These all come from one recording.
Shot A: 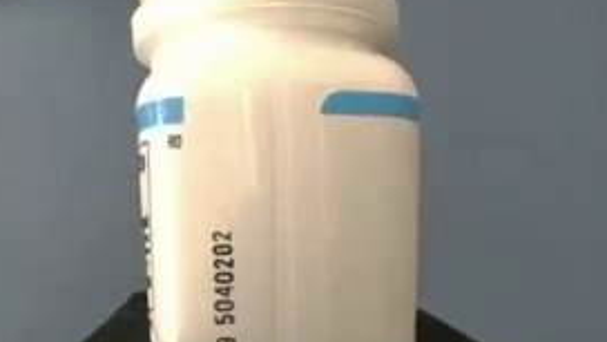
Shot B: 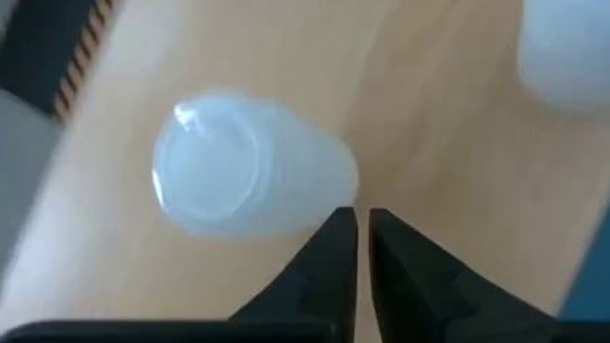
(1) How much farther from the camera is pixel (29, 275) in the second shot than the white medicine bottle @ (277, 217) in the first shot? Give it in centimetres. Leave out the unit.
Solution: 11.4
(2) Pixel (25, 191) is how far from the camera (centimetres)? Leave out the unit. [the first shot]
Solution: 38.6
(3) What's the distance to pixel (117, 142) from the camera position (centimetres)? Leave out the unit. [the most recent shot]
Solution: 18.4
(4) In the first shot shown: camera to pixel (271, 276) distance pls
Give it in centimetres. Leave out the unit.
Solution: 8.2
